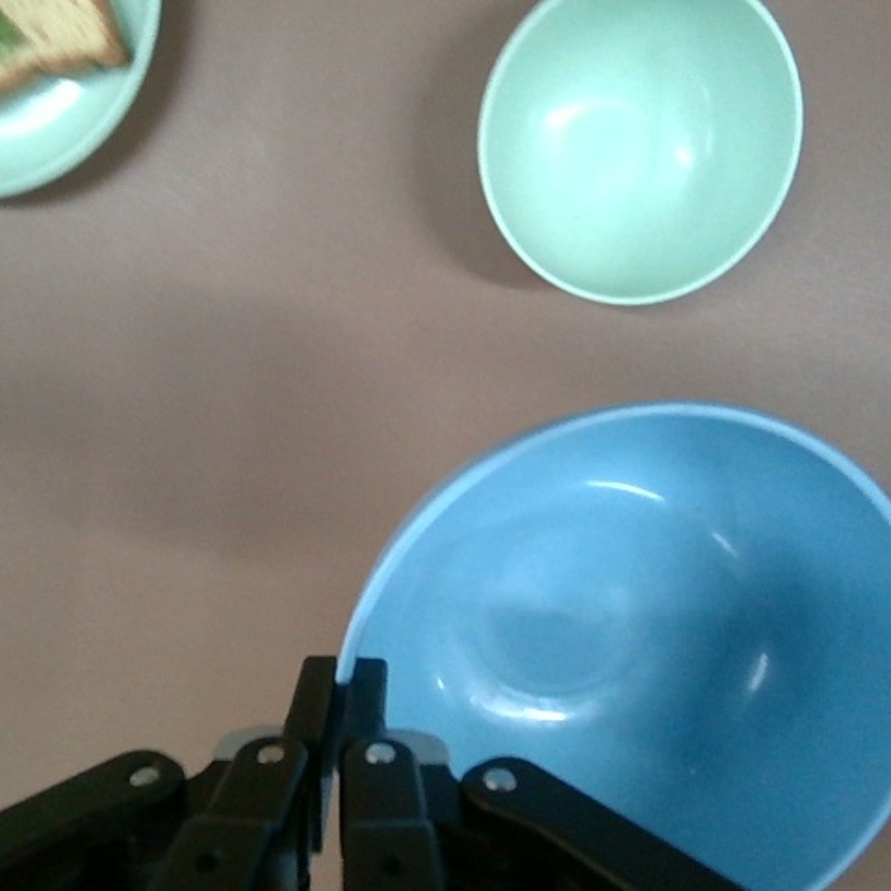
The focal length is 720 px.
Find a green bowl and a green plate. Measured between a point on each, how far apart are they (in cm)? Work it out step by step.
Green bowl: pixel (639, 130), depth ≈ 33.8 cm
Green plate: pixel (4, 149), depth ≈ 34.3 cm
Difference in the image plane ≈ 30.3 cm
Depth difference = 34.3 - 33.8 = 0.5 cm
Distance = sqrt(difference in the image plane^2 + depth difference^2) = sqrt(30.3^2 + 0.5^2) = 30.3 cm
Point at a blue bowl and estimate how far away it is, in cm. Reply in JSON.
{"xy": [669, 604], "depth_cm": 19.1}
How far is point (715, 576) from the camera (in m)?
0.185
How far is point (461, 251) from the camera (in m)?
0.363
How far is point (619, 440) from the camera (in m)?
0.170
